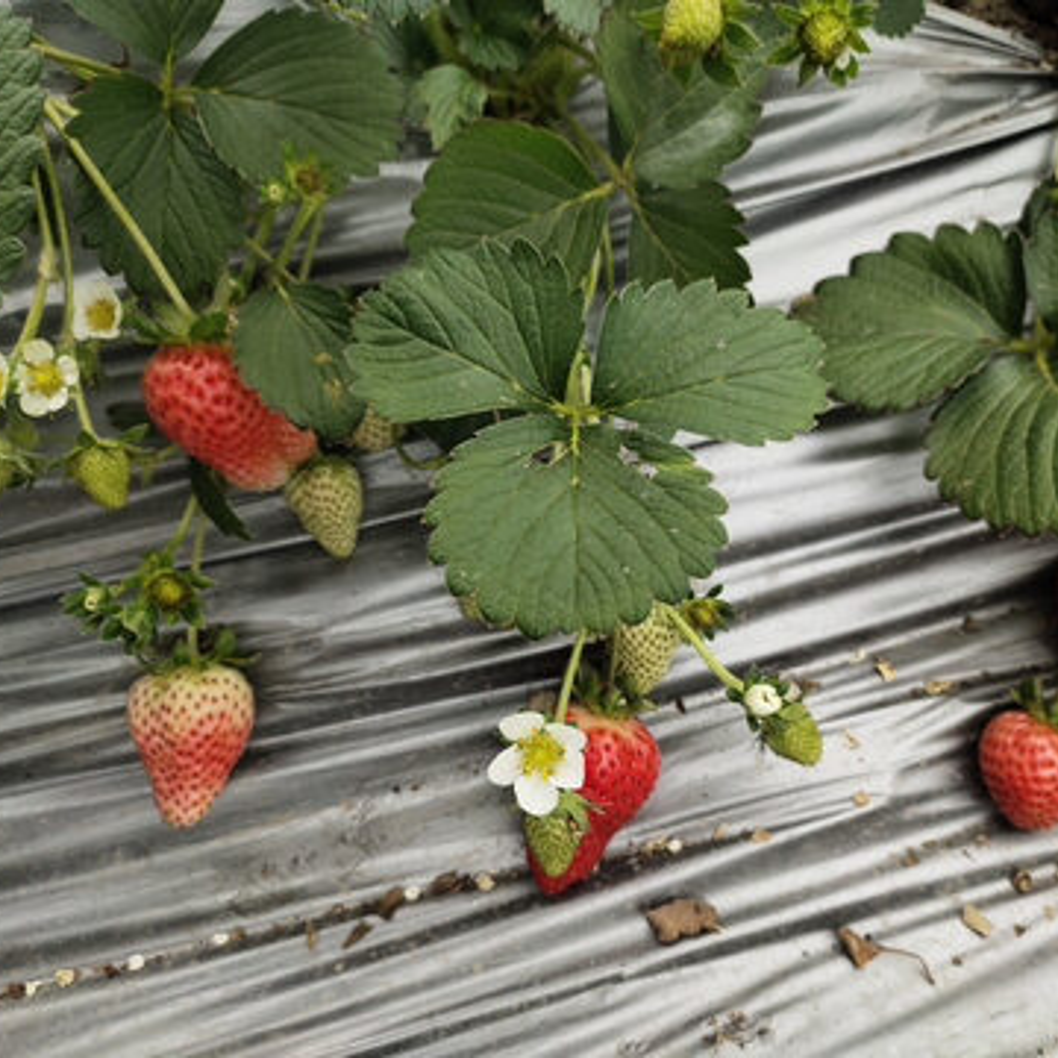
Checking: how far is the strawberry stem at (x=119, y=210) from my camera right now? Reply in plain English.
The distance between the lens and the strawberry stem at (x=119, y=210) is 348 mm.
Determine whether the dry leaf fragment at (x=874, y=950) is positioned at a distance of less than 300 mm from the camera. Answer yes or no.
No.
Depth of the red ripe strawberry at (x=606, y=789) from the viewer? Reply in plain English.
The camera sees the red ripe strawberry at (x=606, y=789) at a depth of 392 mm.
